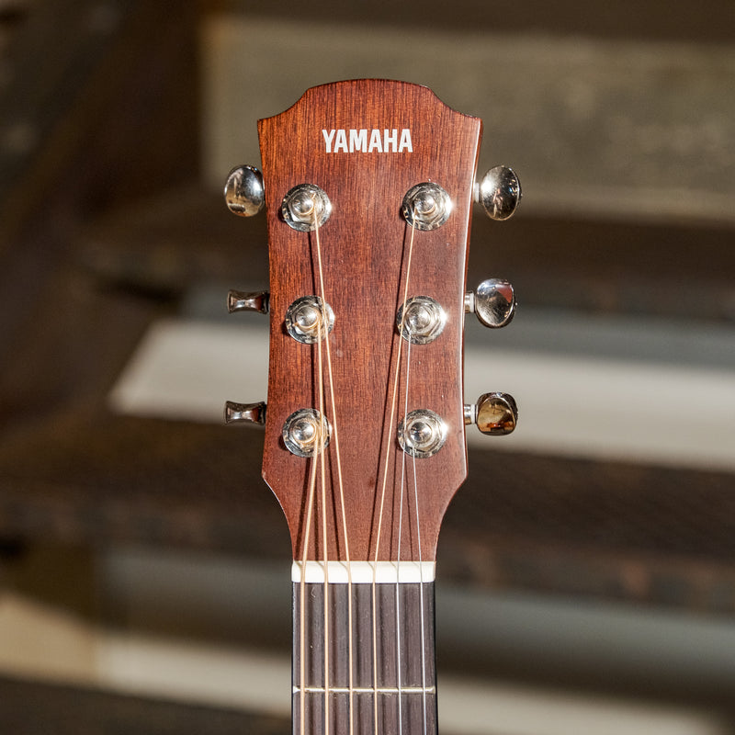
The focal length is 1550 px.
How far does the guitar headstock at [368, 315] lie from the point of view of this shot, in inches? 18.7 inches
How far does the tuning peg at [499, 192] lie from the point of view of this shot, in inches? 18.2 inches
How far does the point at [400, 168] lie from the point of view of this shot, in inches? 18.4 inches
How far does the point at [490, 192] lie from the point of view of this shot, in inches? 18.2 inches
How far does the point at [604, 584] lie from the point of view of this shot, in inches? 23.1 inches
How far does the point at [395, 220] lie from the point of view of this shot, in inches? 18.6 inches
